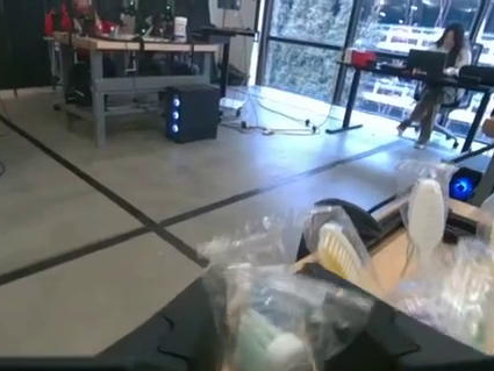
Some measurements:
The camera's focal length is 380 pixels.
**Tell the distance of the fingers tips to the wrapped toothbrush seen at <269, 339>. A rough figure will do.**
About 0.03 metres.

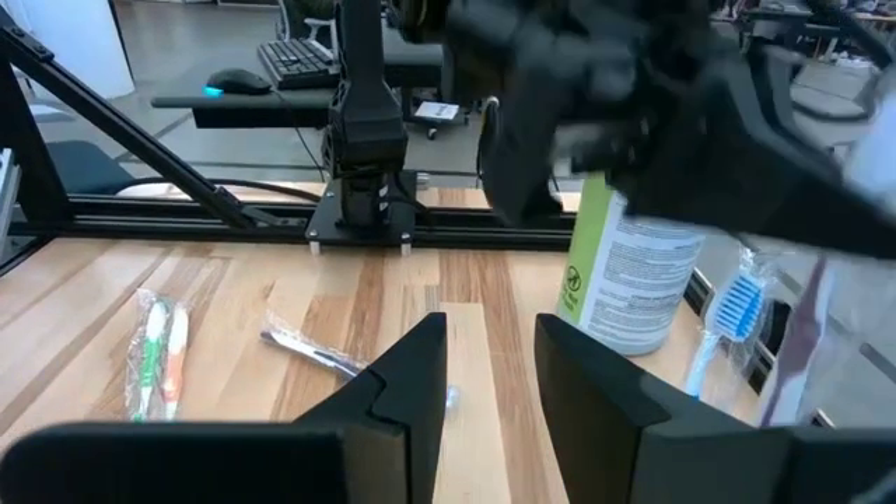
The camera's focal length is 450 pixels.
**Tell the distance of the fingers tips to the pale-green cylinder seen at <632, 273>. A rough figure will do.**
About 0.29 metres.

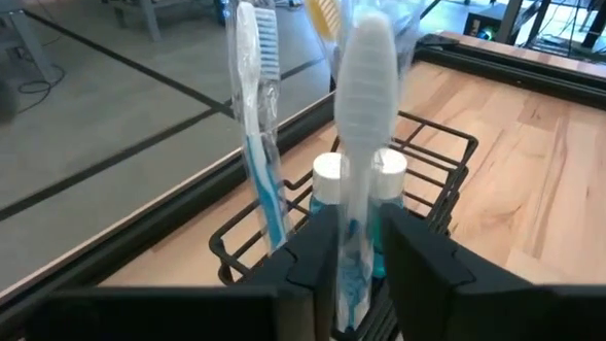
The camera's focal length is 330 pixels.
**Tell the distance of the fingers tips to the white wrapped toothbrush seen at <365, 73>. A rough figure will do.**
About 0.05 metres.

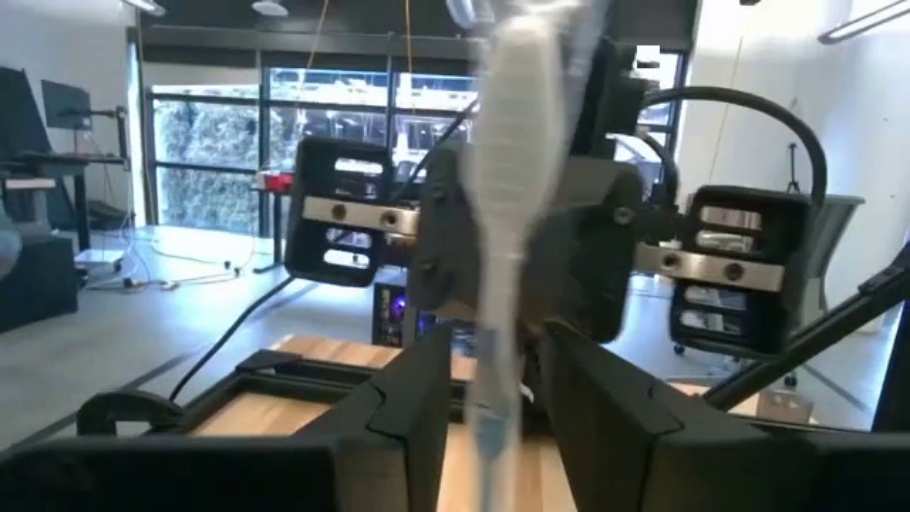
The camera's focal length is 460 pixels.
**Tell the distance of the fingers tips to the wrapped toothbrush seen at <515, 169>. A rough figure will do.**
About 0.04 metres.

